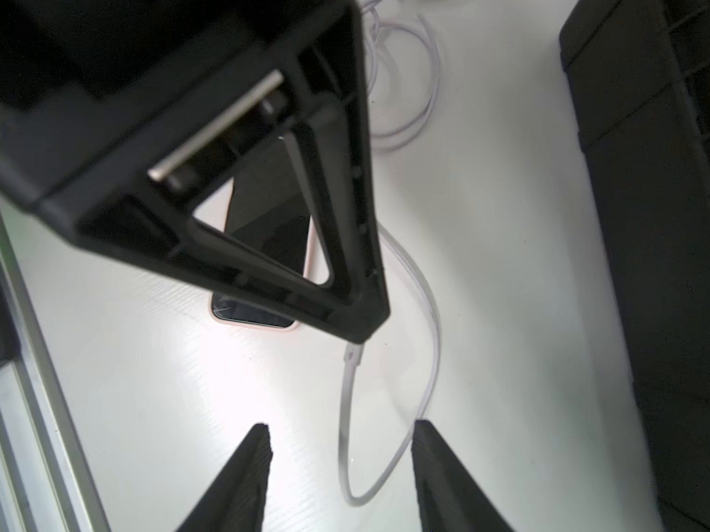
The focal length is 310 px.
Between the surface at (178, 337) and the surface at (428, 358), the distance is 20.4 cm.
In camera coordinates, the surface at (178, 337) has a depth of 25.2 cm.
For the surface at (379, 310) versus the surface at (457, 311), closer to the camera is the surface at (379, 310).
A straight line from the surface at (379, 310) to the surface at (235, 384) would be 18.3 cm long.
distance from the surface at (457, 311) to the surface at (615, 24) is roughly 19.6 cm
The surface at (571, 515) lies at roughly 23.4 cm from the camera.
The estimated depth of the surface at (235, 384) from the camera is 24.6 cm.
